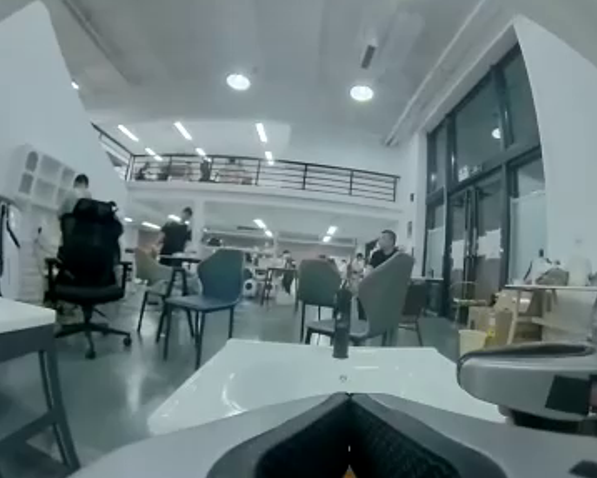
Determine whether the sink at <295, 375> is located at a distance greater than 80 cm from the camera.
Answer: No.
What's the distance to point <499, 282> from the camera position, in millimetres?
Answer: Approximately 2854 mm.
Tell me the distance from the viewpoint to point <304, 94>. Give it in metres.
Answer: Close to 5.779 m.
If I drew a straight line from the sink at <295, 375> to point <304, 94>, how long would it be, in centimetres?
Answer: roughly 650.5 cm
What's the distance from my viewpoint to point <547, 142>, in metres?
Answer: Point <547, 142> sits about 1.951 m away.
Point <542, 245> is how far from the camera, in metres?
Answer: About 2.235 m from the camera.
